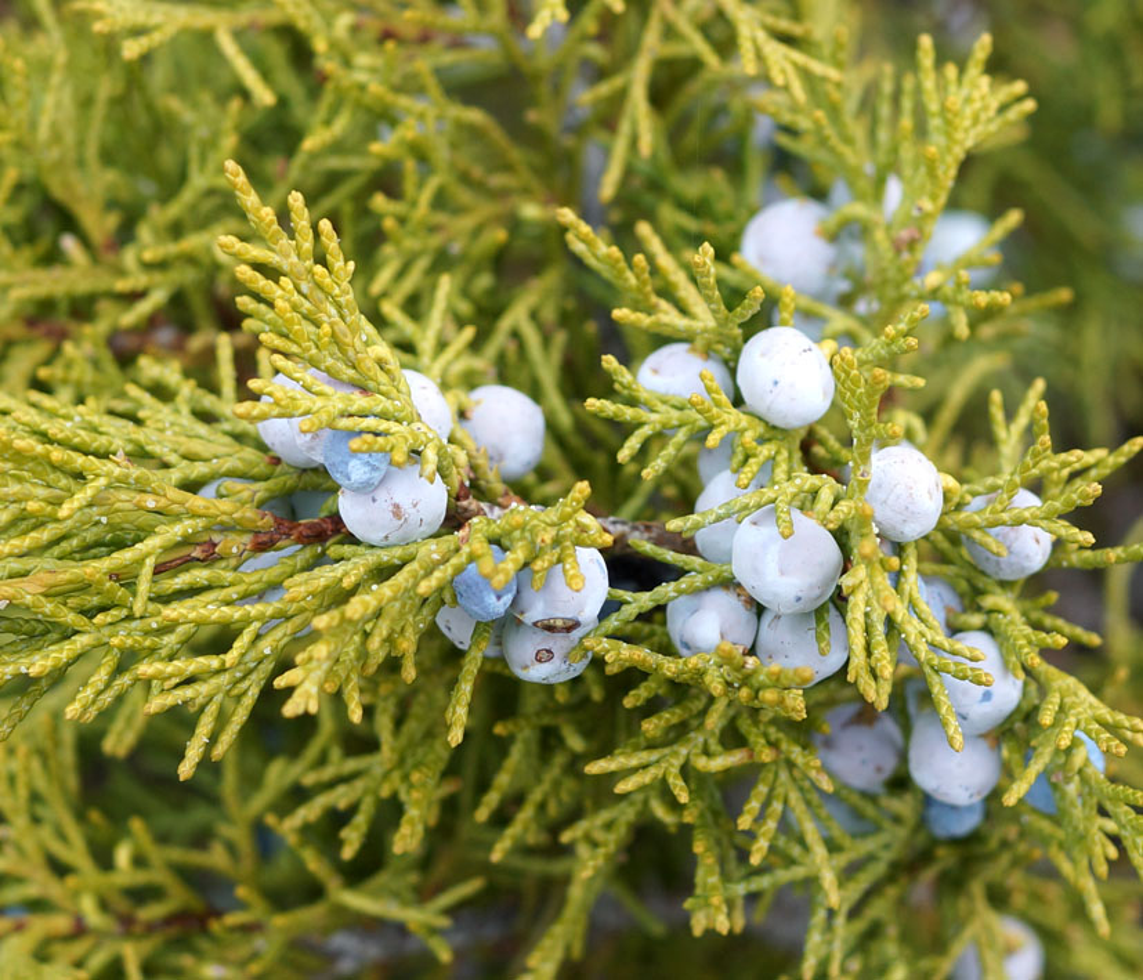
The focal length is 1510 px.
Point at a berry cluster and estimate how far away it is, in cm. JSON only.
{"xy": [424, 506], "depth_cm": 8.3}
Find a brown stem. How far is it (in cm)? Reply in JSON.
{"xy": [264, 539], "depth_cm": 8.7}
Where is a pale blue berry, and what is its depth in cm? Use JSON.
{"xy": [1045, 787], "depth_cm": 9.7}
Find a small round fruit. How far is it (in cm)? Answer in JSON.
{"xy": [395, 507], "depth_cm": 8.2}
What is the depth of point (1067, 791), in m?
0.093
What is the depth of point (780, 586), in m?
0.083
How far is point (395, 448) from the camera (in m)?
0.079
